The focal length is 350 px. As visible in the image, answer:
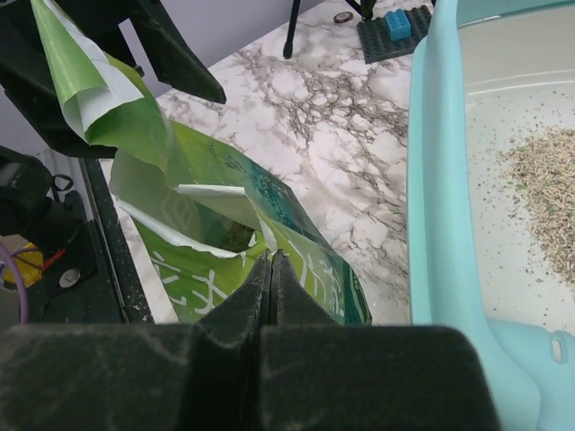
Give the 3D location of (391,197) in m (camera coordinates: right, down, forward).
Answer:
(0.119, -0.023, 0.414)

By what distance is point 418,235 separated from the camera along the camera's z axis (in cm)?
27.0

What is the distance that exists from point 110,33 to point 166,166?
0.530 feet

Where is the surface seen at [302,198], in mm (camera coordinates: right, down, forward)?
(16, -23, 450)

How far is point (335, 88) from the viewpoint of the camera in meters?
0.57

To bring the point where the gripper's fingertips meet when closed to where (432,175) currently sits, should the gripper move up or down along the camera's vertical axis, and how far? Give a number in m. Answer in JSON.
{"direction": "up", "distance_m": 0.052}

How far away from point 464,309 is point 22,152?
817 mm

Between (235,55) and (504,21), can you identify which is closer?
(504,21)

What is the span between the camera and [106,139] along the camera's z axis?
0.14m

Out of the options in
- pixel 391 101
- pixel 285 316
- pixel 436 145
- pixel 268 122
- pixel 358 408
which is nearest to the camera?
pixel 358 408

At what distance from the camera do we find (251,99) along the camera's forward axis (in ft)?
2.03

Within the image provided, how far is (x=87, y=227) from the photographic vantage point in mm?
523

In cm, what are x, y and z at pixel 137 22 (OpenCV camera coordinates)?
(-11.0, -14.0, 25.1)

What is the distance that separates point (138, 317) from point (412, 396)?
17.24 inches

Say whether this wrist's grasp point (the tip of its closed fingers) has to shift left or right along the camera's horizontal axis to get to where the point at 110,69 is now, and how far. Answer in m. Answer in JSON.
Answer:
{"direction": "left", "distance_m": 0.062}

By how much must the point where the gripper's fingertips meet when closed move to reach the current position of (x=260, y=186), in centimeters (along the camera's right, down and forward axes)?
(-1.7, -4.4, 12.3)

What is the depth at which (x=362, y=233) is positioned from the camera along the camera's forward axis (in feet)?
1.30

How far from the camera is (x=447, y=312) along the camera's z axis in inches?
8.54

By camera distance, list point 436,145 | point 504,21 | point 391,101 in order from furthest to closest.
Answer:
point 391,101, point 504,21, point 436,145

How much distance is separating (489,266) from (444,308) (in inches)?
5.89

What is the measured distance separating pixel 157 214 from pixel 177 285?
3.9cm

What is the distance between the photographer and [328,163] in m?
0.47

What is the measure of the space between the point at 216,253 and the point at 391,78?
48.5cm

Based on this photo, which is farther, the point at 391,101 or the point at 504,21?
the point at 391,101

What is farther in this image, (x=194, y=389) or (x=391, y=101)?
(x=391, y=101)

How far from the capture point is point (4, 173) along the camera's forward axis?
16.14 inches

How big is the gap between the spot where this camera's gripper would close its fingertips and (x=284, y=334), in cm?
11.5
